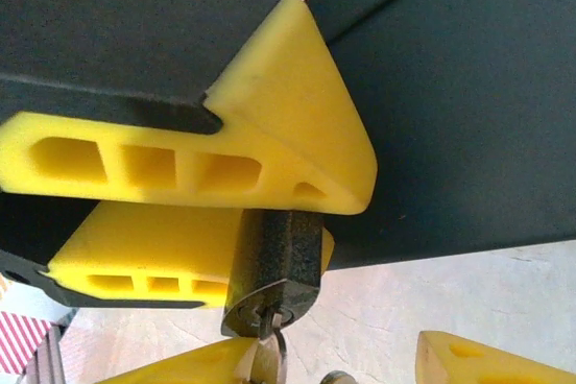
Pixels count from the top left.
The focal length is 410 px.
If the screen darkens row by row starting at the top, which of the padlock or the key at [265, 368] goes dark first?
the padlock
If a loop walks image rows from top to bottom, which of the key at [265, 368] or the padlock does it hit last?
the key
